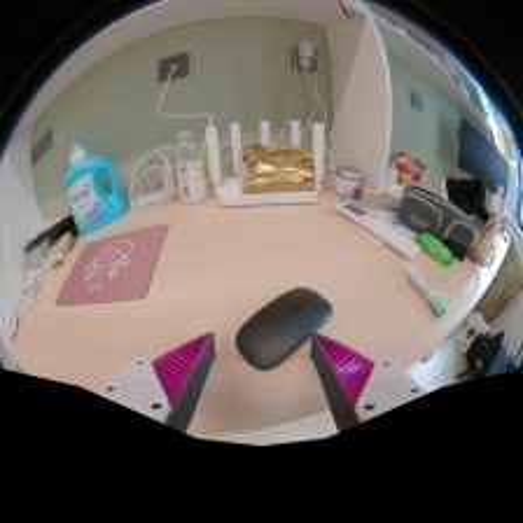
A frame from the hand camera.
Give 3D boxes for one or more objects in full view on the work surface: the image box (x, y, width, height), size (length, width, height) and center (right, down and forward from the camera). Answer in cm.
black computer mouse: [236, 287, 96, 82]; [10.4, 5.3, 2.3]; [2.4, 6.8, 20.6] cm

